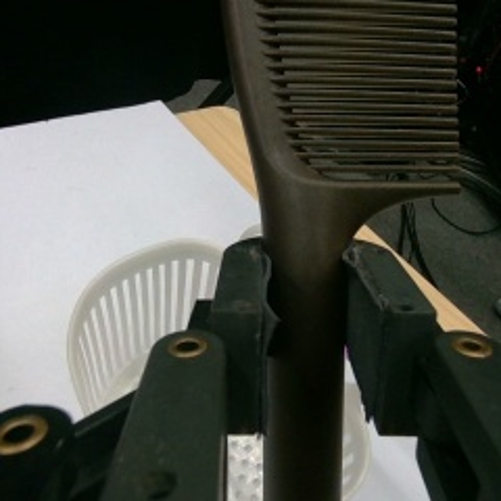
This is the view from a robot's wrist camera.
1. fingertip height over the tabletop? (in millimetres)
180 mm
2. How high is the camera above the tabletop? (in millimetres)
262 mm
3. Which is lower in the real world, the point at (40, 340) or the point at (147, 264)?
the point at (40, 340)
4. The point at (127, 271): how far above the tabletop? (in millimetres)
86 mm
